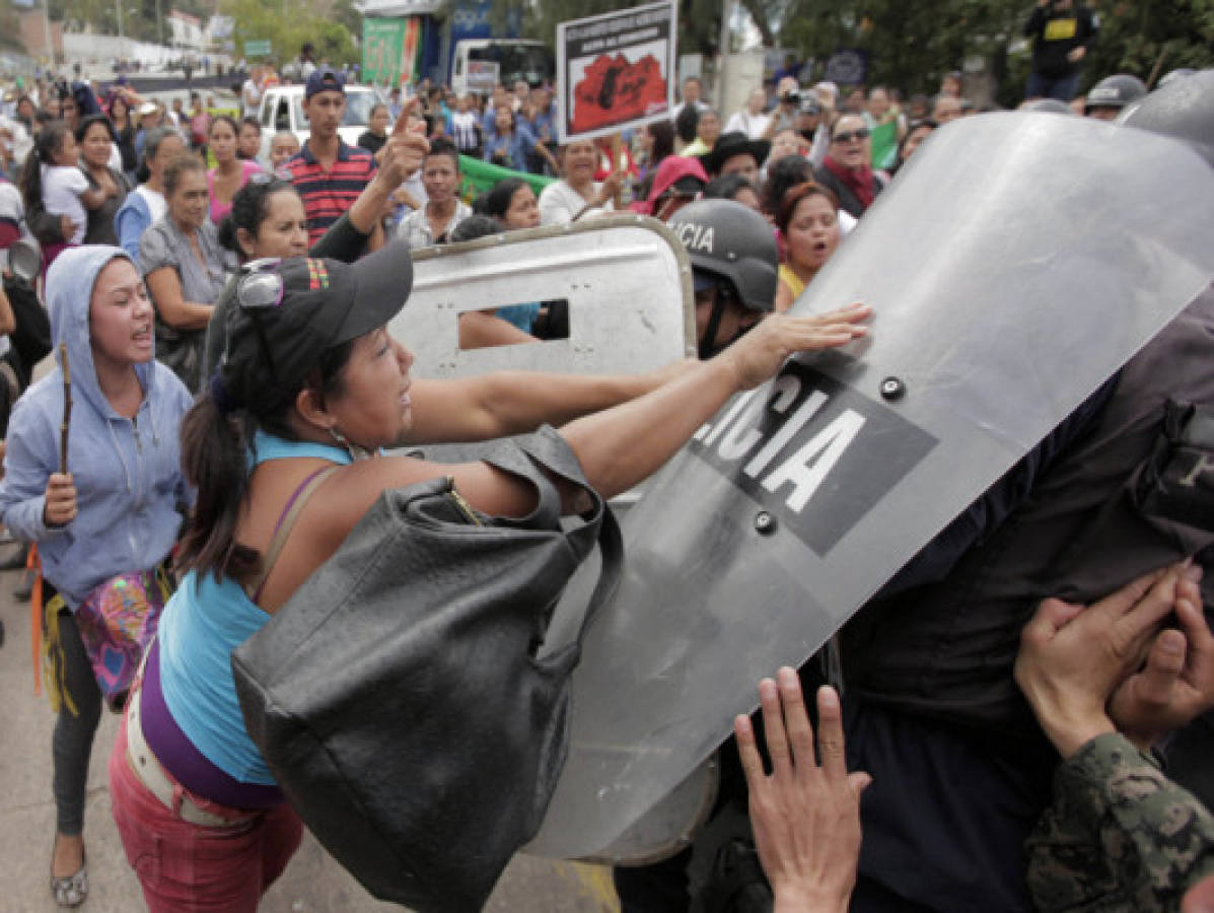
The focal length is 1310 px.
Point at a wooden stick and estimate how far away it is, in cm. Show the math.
Location: (65, 408)
Edge pixels: (65, 475), (66, 343)
Span in pixels = √((66 - 65)² + (475 - 343)²) = 132 px
Physical span ≈ 24.0 cm
Distance from the camera = focal length × physical span / span in pixels = 1310 × 24.0 / 132 = 238.2 cm
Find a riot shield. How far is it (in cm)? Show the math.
Location: (566, 271)
Edge pixels: (401, 309), (690, 290)
Span in pixels = √((690 - 401)² + (309 - 290)²) = 290 px
Physical span ≈ 50.9 cm
Distance from the camera = focal length × physical span / span in pixels = 1310 × 50.9 / 290 = 229.9 cm
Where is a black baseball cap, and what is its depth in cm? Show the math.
Location: (305, 320)
Edge pixels: (222, 373), (407, 252)
Span in pixels = √((407 - 222)² + (373 - 252)²) = 221 px
Physical span ≈ 28.1 cm
Distance from the camera = focal length × physical span / span in pixels = 1310 × 28.1 / 221 = 166.6 cm
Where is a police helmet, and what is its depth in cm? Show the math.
Location: (731, 248)
Edge pixels: (689, 205), (775, 300)
Span in pixels = √((775 - 689)² + (300 - 205)²) = 128 px
Physical span ≈ 23.5 cm
Distance from the camera = focal length × physical span / span in pixels = 1310 × 23.5 / 128 = 240.5 cm
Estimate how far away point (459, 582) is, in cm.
143.6
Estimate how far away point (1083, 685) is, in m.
1.51
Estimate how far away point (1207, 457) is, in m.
1.43
